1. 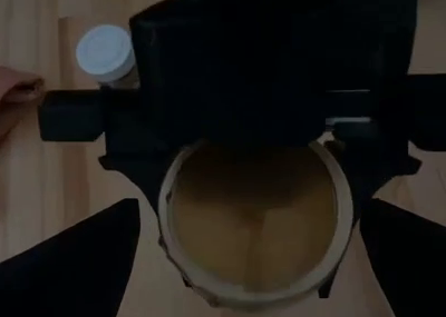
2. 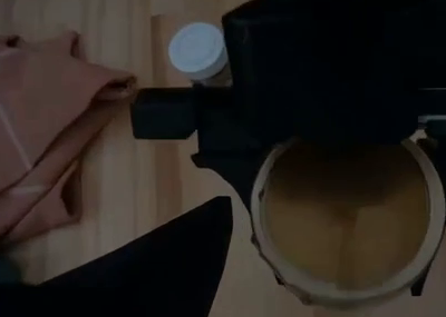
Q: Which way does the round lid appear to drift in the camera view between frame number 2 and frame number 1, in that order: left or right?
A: Left
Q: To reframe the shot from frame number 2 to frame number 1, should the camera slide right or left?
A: Right
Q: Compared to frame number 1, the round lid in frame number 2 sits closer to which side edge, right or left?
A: Right
